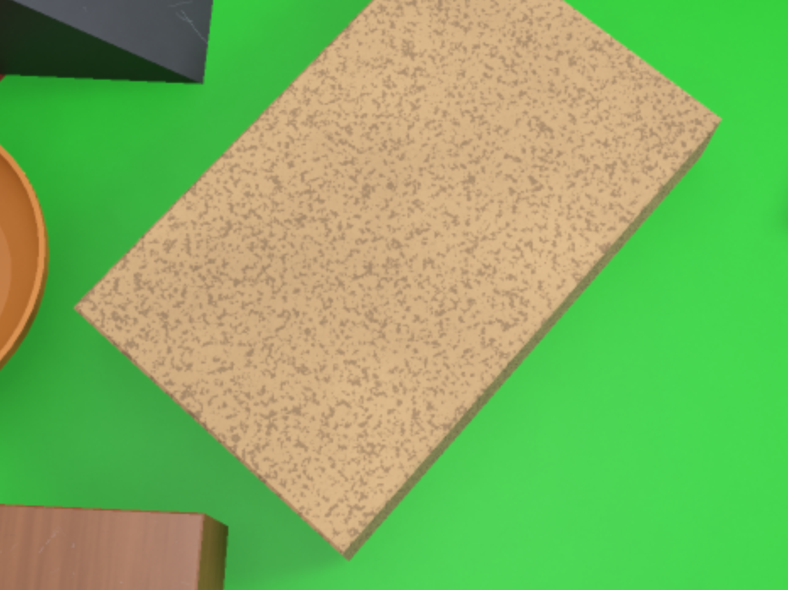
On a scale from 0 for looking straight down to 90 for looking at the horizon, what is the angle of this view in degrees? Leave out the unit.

15

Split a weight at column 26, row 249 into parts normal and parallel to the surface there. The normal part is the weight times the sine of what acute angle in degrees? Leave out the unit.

54

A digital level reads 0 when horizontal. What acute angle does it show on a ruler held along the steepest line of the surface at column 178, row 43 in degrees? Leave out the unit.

49

